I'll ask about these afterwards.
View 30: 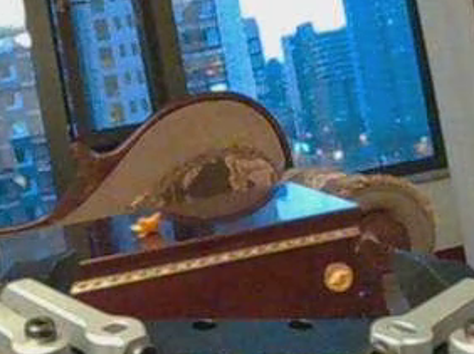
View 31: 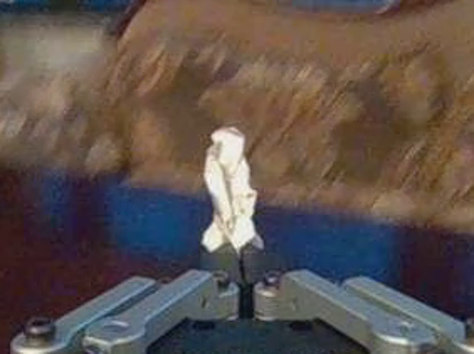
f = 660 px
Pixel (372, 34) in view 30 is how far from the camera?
Roughly 3.41 meters.
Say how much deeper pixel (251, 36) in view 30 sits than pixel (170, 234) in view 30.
Roughly 2.26 meters.
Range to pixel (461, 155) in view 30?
Roughly 2.68 meters.
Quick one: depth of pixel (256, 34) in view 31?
Roughly 1.47 meters.
